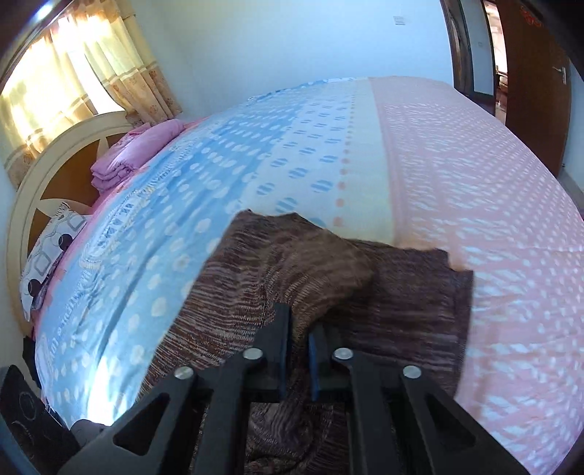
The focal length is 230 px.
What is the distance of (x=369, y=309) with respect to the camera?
5.96 inches

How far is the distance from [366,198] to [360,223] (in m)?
0.043

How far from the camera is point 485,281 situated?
0.484 ft

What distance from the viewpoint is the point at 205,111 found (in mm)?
1909

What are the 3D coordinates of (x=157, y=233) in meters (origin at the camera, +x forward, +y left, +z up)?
(0.369, 0.259, 0.035)

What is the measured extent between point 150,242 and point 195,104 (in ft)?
7.013

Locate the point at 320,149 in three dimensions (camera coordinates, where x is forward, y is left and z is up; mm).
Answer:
(364, -46, 178)

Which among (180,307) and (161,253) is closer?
(180,307)

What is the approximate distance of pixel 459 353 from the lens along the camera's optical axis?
0.117 metres

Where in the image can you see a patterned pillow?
[47, 252]

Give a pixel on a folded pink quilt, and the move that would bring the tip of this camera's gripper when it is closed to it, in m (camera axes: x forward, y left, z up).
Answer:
(128, 157), offset (0.708, 0.843, 0.515)

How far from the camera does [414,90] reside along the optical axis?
0.535 meters

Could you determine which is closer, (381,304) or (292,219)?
(381,304)

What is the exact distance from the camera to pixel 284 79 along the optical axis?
1572 millimetres

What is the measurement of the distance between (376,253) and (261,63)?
7.018 ft

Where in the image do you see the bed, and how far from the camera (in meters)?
(475, 183), 0.221 meters

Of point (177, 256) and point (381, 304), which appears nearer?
point (381, 304)

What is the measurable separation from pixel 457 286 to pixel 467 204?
0.416 ft

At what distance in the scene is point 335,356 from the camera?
0.239ft

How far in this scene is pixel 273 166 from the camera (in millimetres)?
369
